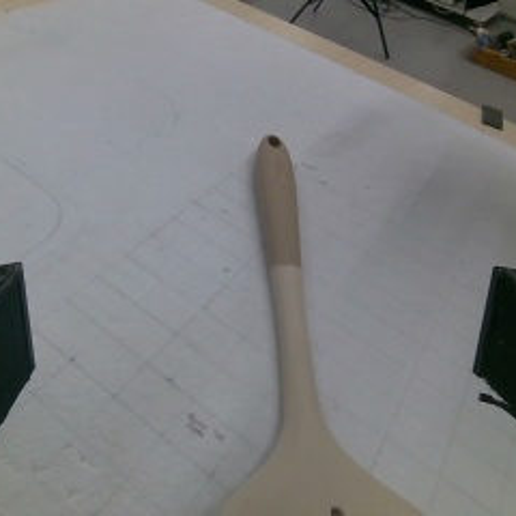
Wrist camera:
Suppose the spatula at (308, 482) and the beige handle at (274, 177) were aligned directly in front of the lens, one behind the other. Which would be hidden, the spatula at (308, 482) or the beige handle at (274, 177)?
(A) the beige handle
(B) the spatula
A
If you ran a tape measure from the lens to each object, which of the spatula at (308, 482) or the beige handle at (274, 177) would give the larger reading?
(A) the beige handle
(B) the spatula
A
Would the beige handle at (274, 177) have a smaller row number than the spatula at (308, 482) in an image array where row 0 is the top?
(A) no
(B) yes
B
